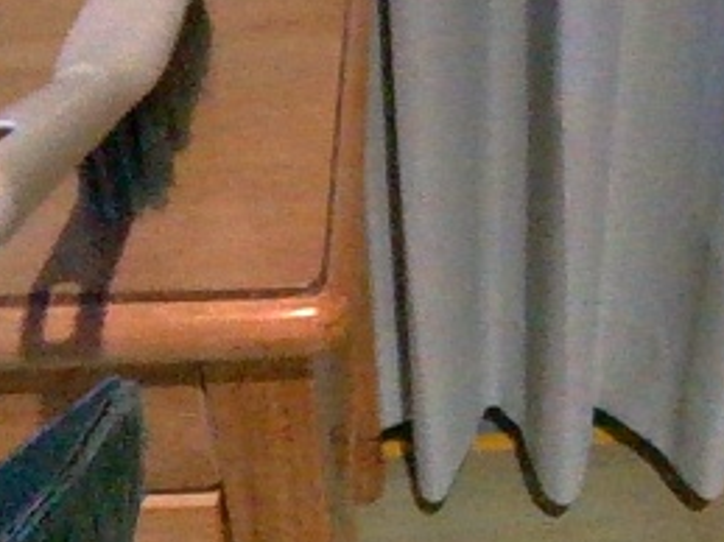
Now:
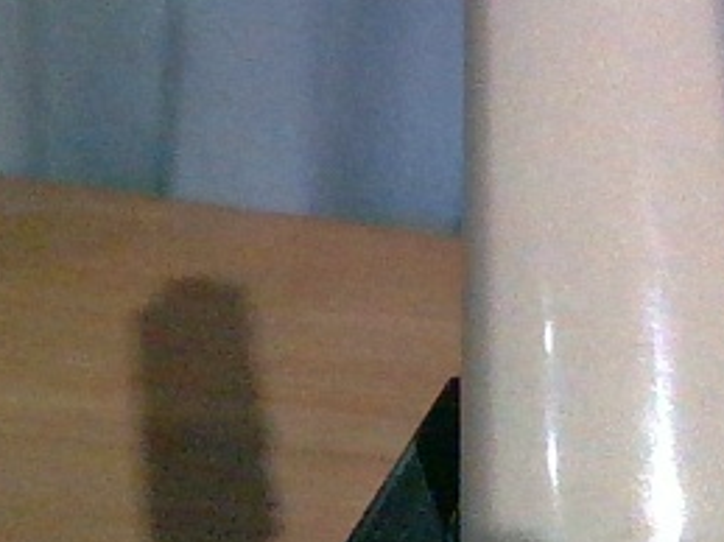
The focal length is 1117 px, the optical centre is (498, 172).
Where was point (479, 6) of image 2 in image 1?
moved
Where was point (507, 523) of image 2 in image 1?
moved
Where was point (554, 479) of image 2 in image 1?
moved
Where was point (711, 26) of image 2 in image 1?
moved
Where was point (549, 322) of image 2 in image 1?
moved
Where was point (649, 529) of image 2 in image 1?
moved
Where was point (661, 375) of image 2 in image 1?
moved
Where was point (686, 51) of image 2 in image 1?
moved
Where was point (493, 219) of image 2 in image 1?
moved
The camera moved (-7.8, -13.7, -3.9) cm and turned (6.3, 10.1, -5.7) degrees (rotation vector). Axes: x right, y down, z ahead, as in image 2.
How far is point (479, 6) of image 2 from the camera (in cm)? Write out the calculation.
In image 1: it moved, so can't triangulate
Estimated depth: about 9.3 cm
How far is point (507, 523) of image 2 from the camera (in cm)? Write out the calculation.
In image 1: it moved, so can't triangulate
Estimated depth: about 7.3 cm
